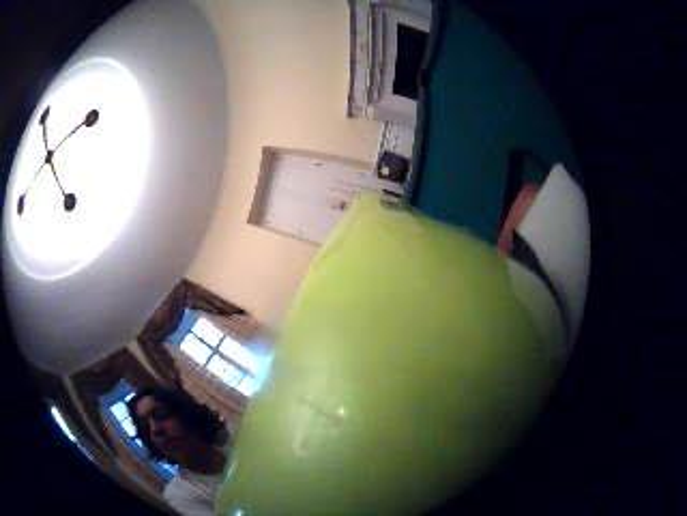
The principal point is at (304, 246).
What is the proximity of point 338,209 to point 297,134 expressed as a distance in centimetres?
146.3

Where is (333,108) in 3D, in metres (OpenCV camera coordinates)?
(0.441, -2.100, 2.035)

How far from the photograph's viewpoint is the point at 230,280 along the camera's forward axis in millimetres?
2829

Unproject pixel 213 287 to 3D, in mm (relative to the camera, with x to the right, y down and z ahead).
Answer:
(-1719, 762, 2852)

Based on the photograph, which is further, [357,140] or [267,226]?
[267,226]

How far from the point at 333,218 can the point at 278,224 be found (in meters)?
1.06

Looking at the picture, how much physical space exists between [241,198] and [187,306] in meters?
2.27

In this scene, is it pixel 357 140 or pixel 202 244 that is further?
pixel 202 244

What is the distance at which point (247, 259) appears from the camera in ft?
9.58

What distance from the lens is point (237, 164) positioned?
119.26 inches

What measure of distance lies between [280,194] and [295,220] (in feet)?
2.00

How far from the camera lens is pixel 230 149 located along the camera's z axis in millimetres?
2949

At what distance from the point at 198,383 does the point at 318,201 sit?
3.51 m

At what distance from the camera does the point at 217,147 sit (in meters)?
2.79

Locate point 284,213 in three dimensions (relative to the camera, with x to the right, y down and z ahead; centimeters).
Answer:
(-38.0, -62.3, 310.0)

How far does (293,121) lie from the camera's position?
2345mm

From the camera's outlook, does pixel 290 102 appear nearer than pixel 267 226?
Yes

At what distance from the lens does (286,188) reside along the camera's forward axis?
10.075 ft

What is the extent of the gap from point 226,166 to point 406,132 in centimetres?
339.3

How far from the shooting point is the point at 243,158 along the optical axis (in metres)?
2.94

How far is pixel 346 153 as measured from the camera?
233.7 centimetres
